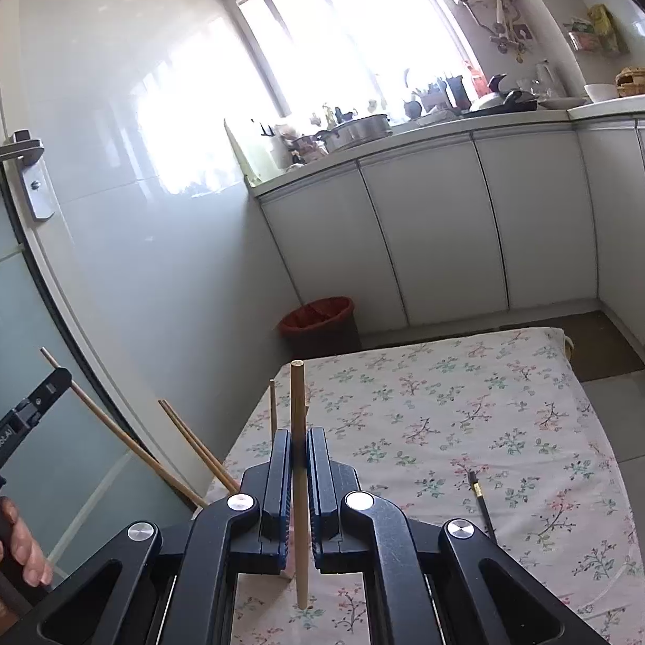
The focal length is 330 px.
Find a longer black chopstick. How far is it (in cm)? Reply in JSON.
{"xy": [473, 478], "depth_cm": 34.5}
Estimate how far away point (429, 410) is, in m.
0.483
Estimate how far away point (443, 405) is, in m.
0.477
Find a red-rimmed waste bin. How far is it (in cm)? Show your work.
Location: (320, 328)
Endpoints: (281, 335), (355, 322)
Span in pixels = √((355 - 281)² + (335 - 322)²) = 75 px
Real span ≈ 24.3 cm
Distance from the camera = focal length × real span / span in pixels = 330 × 24.3 / 75 = 106.9 cm
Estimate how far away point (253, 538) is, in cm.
7.2
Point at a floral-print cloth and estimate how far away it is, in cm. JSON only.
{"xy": [499, 404], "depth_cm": 42.4}
